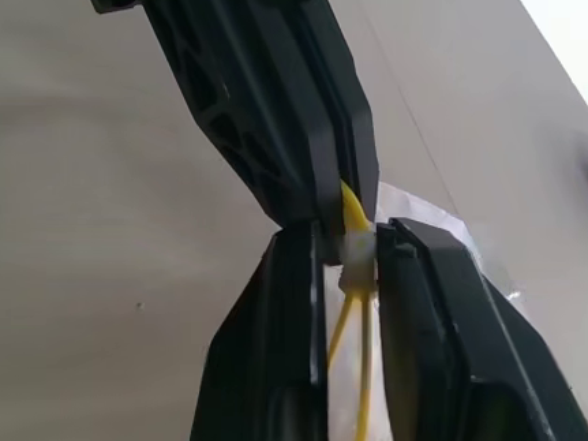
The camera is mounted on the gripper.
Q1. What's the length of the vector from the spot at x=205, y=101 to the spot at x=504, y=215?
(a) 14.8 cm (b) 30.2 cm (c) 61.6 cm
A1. b

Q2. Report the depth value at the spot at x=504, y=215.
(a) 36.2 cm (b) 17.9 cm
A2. a

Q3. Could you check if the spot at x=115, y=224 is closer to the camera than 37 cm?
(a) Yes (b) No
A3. a

